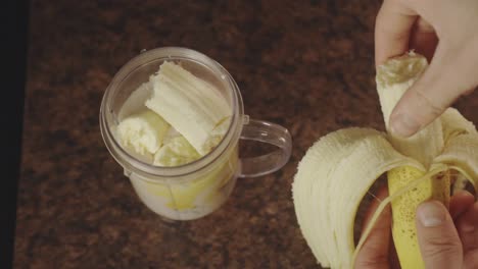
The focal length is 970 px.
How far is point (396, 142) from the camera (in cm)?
65.6
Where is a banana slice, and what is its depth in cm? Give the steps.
Location: (188, 105)
Endpoints: (159, 69), (214, 145)
Size in the image = √((214 - 159)² + (145 - 69)²) = 94 px
Actual size ≈ 6.3 cm
Depth = focal length · actual size / size in the image = 970 · 6.3 / 94 = 65.0 cm
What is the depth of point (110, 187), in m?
0.724
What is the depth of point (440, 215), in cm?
61.4
